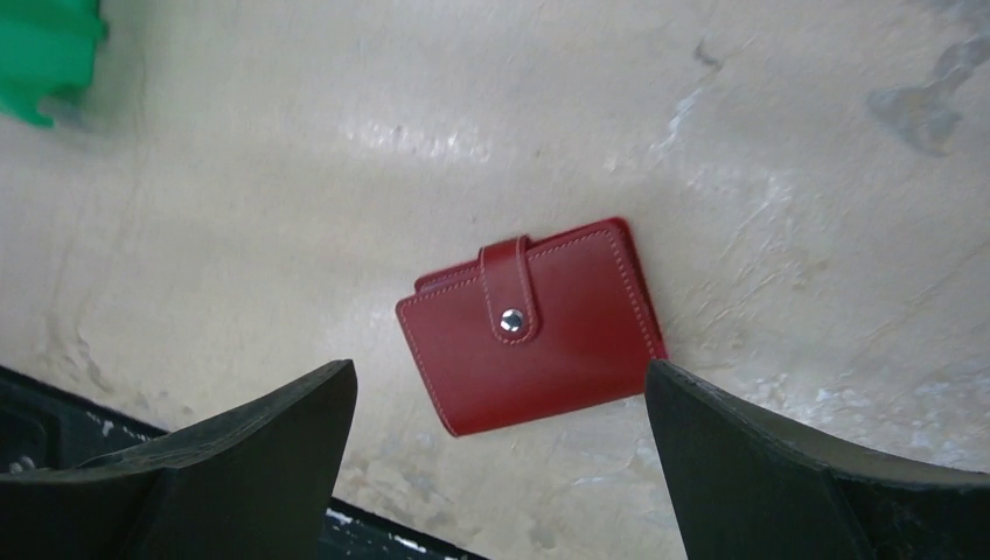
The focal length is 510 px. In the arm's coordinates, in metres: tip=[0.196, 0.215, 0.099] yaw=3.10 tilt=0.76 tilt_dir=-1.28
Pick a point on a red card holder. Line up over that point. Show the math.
Red card holder: pixel (530, 329)
Spot straight below the gripper: (547, 333)
Gap right in the image: about -0.007 m
Gap up in the image: about 0.002 m
Image right, in the arm's axes = (cos(yaw), sin(yaw)) = (cos(3.10), sin(3.10)) = (-0.999, 0.042)
Image up, in the arm's axes = (-sin(yaw), cos(yaw)) = (-0.042, -0.999)
Move = gap right * image right + gap up * image up = -0.007 * (-0.999, 0.042) + 0.002 * (-0.042, -0.999) = (0.007, -0.002) m
Target = tip + move = (0.196, 0.215) + (0.007, -0.002) = (0.203, 0.213) m
Length of the move = sqrt(0.007^2 + (-0.002)^2) = 0.007 m
Already lined up (within 0.02 m)? 0.007 < 0.02, so yes
